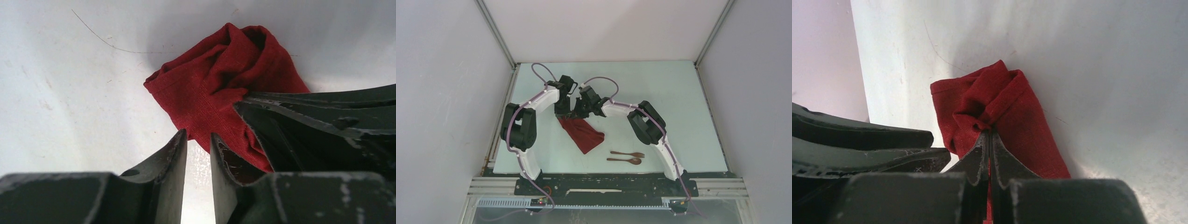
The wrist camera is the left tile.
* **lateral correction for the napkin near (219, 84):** right by 0.016 meters
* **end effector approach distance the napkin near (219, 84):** 0.025 meters
